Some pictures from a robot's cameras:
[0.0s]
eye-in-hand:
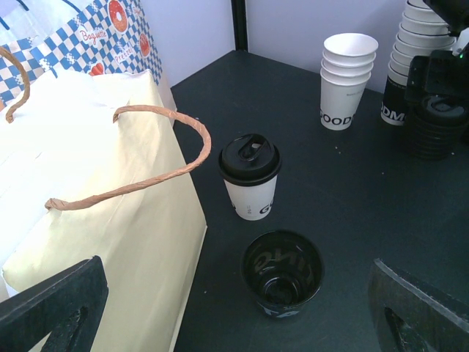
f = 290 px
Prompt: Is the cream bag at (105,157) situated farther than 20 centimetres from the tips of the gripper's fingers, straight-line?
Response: No

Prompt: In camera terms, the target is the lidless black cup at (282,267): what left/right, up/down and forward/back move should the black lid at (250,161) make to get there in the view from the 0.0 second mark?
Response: Right by 4.3 centimetres / down by 13.8 centimetres / forward by 0.4 centimetres

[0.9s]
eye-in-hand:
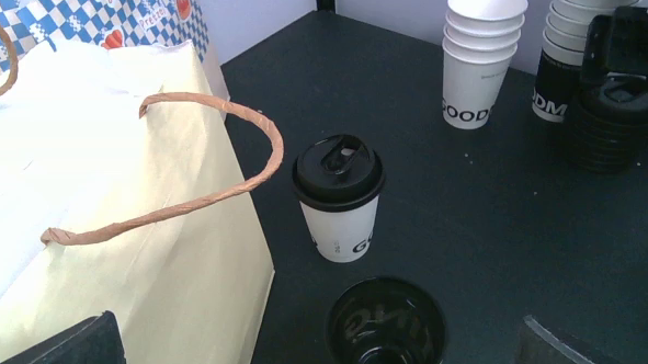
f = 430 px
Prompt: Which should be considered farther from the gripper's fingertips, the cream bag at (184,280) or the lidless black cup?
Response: The lidless black cup

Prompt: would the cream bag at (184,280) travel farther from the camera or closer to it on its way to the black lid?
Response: Farther

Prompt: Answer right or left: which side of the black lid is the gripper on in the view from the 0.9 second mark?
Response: Left

